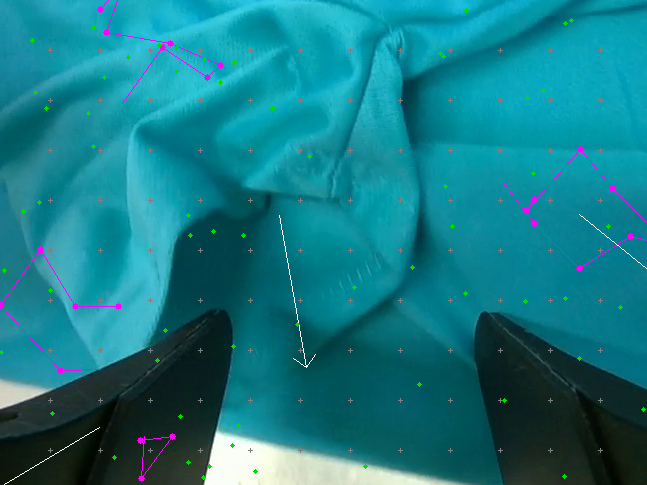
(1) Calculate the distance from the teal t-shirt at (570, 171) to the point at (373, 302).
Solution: Approximately 2.7 inches.
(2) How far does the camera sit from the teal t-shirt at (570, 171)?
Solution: Approximately 5.7 inches.
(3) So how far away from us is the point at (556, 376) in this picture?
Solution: Approximately 3.5 inches.
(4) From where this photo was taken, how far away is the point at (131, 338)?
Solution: Approximately 6.2 inches.
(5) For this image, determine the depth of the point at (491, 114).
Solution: Approximately 6.1 inches.
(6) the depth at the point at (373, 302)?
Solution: Approximately 6.2 inches.
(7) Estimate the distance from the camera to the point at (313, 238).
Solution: Approximately 6.5 inches.
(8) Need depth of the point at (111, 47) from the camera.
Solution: Approximately 7.4 inches.
